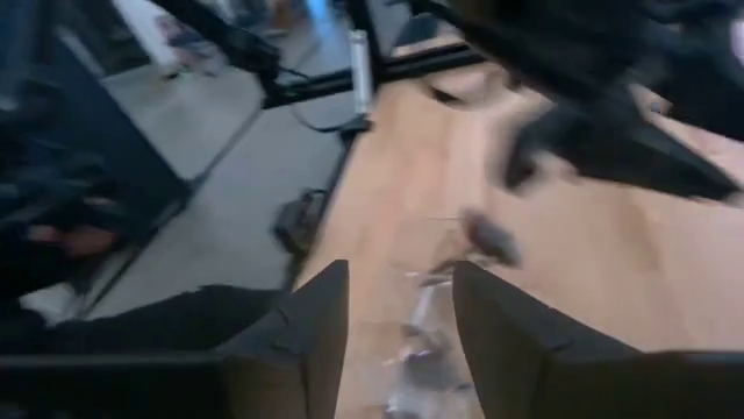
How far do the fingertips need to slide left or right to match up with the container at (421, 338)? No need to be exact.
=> Right by 0.03 metres.
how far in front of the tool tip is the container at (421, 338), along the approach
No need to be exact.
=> Approx. 0.17 metres.
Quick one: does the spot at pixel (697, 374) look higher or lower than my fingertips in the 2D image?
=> Lower.
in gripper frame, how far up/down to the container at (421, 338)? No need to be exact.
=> Down by 0.16 metres.
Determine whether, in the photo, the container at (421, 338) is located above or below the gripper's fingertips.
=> Below.
